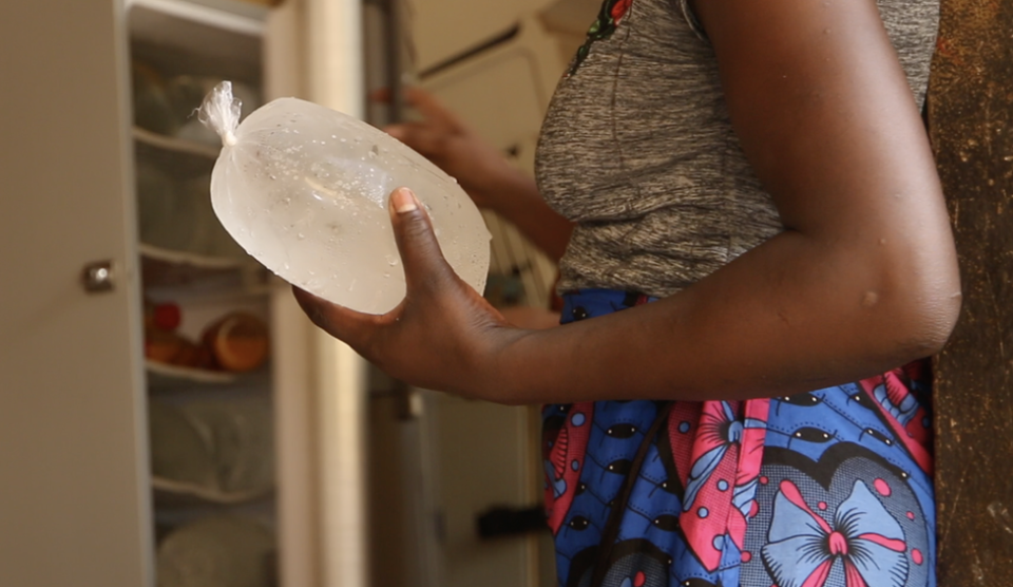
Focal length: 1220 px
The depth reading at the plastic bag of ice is 64.1 centimetres.
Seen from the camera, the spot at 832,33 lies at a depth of 46.9 centimetres.
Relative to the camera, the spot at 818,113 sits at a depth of 47.0 centimetres.
